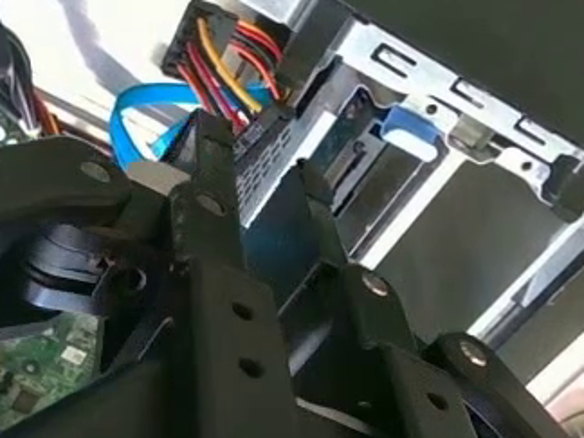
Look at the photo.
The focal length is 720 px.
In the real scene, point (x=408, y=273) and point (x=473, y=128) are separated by 130 mm, point to point.
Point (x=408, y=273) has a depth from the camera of 342 mm.
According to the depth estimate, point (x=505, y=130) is 207 mm from the camera.
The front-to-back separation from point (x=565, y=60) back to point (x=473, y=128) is 31 mm.
